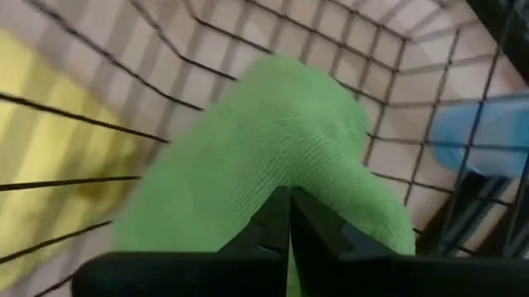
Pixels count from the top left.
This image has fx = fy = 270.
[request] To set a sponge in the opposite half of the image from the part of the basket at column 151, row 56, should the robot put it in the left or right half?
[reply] right
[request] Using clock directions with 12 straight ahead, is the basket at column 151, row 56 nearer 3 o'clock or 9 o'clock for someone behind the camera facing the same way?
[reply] 9 o'clock
